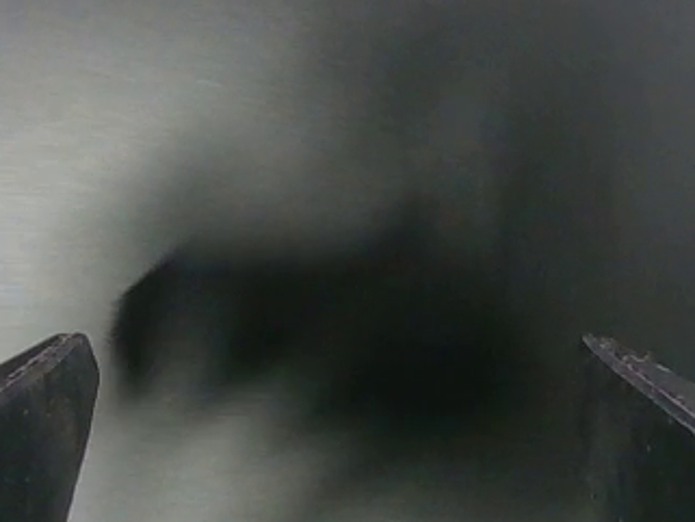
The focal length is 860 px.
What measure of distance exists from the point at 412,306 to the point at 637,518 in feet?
0.206

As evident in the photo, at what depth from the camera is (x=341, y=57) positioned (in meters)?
0.160

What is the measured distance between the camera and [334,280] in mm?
167

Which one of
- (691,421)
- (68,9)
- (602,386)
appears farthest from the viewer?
(68,9)

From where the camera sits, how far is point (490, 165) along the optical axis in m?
0.164

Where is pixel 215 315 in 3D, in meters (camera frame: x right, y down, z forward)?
(-0.026, 0.011, 0.167)

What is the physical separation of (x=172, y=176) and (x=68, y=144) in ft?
0.068

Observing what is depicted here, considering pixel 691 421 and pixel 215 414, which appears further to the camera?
pixel 215 414

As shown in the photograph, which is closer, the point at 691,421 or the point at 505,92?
the point at 691,421

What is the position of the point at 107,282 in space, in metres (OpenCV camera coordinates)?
(-0.047, 0.004, 0.166)

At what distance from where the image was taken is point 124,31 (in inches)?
6.23

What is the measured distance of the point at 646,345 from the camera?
0.172m

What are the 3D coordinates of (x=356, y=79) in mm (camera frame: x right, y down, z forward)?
(2, -34, 160)

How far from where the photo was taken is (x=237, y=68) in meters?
0.160

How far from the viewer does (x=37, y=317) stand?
0.547 feet

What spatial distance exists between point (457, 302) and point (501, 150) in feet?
0.101

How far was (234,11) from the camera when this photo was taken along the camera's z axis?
15.8 centimetres

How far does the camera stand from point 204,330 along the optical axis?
0.168 m

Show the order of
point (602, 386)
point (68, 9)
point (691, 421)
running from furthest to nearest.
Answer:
point (68, 9), point (602, 386), point (691, 421)

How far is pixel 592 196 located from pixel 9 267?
11.4 cm

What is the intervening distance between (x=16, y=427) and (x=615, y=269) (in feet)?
0.372

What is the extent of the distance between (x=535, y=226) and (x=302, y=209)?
0.045 metres

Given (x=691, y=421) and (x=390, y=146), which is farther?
(x=390, y=146)
